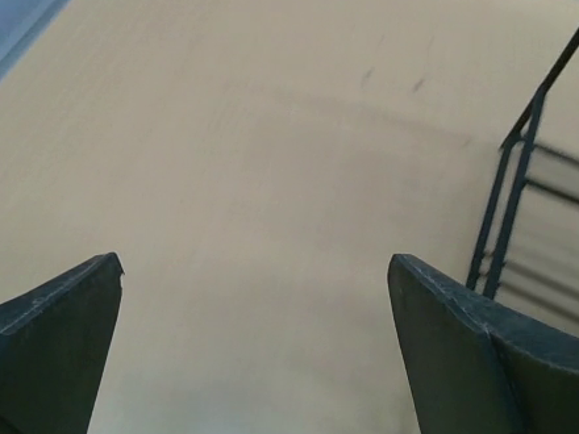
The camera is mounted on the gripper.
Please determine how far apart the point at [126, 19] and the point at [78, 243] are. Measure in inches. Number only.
7.1
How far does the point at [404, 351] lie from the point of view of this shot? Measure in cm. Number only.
13.8
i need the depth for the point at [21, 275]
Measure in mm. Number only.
241
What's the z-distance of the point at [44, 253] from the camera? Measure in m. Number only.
0.249
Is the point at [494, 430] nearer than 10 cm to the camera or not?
Yes.
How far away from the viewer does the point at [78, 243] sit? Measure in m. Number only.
0.253
